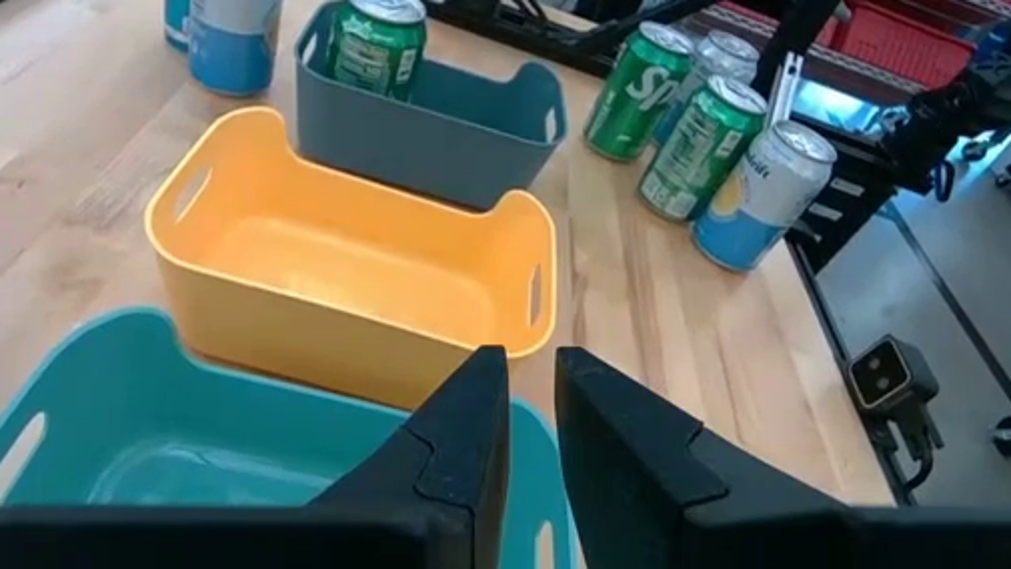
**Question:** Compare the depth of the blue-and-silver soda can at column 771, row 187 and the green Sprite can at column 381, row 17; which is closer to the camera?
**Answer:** The nearer one is the green Sprite can.

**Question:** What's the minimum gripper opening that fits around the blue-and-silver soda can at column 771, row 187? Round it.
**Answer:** That'd be about 0.07 meters.

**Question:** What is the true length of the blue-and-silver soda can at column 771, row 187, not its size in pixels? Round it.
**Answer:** It comes to about 0.13 meters.

